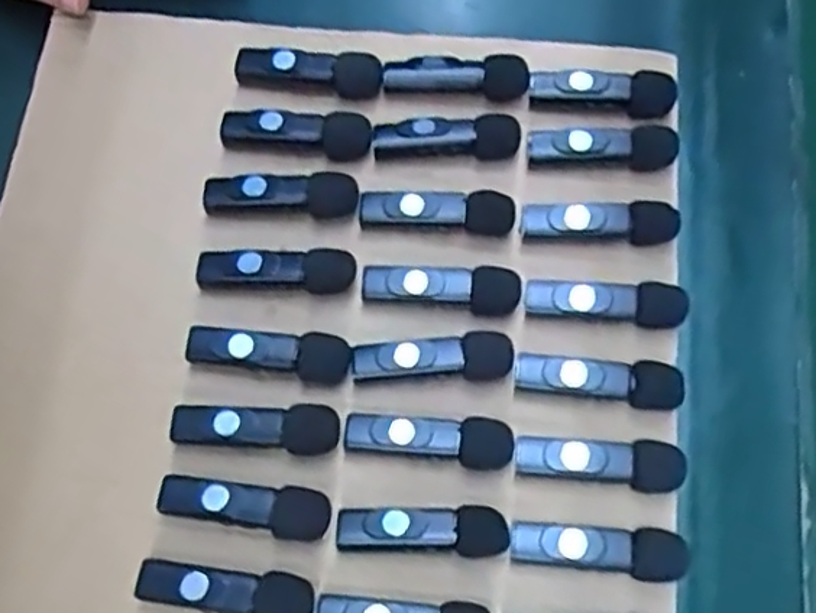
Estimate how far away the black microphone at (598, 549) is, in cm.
30.9
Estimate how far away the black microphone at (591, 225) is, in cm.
34.5
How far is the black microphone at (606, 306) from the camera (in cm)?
33.3
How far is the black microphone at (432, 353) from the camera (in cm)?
33.0
